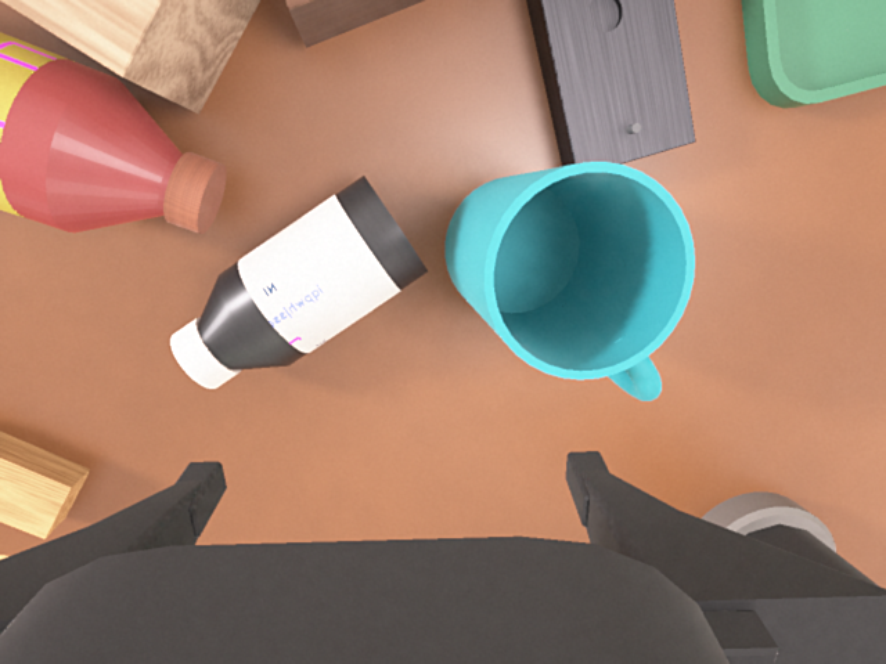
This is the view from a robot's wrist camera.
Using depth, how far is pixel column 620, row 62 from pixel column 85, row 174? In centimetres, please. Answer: about 22.2 centimetres
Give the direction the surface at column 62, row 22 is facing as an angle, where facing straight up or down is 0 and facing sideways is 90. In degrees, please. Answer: about 0°
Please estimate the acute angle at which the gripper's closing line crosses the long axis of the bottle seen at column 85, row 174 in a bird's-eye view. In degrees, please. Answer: about 22°
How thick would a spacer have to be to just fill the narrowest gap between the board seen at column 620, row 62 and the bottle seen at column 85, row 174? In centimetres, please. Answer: about 14.8 centimetres
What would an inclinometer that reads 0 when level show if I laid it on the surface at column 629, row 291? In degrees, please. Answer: about 90°
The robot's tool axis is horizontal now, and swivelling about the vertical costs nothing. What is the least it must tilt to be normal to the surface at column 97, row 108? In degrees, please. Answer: about 39°
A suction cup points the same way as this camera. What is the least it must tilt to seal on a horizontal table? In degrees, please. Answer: about 15°
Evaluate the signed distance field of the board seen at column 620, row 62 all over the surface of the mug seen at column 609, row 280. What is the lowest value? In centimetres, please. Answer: about 0.7 centimetres
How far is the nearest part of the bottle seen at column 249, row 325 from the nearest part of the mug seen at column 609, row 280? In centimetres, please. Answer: about 1.1 centimetres
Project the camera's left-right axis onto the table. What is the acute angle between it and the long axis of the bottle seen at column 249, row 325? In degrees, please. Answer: about 33°
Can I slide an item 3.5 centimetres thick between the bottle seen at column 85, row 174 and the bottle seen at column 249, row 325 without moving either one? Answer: no
